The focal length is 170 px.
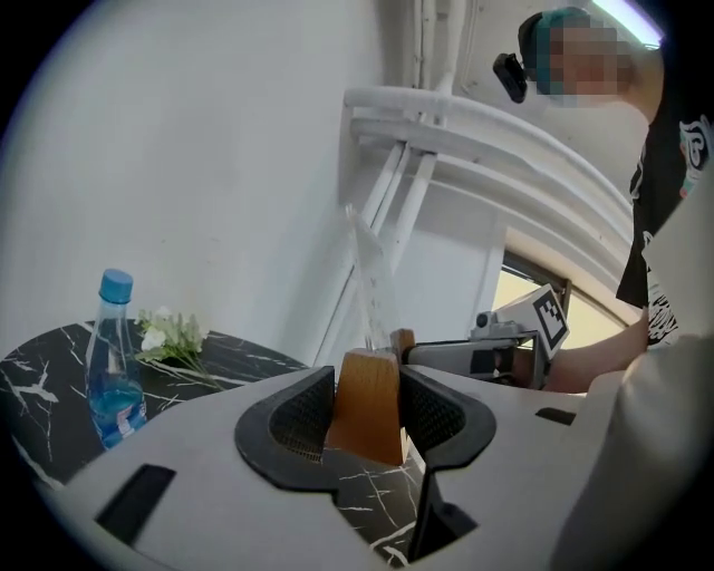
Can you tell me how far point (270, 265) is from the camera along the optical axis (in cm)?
72.1

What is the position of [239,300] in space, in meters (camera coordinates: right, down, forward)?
(-0.491, 0.063, 0.604)

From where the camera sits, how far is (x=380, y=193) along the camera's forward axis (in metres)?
0.824

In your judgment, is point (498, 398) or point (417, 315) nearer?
point (498, 398)

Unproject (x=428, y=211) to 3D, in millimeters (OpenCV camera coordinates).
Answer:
(447, -478, 992)

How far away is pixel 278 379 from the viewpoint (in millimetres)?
85

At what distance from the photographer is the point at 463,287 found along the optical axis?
88.1 centimetres

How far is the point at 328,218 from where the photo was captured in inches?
41.04

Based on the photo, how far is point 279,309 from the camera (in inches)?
35.03

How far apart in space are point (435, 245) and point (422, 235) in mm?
102

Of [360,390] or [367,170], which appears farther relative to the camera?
[367,170]

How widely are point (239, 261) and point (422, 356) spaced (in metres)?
0.676

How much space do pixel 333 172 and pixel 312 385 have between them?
1088 mm

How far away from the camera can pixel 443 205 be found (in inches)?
38.63

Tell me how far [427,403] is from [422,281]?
916 millimetres

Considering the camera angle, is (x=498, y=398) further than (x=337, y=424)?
No

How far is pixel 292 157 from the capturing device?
0.585 metres

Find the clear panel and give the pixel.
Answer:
(370,291)
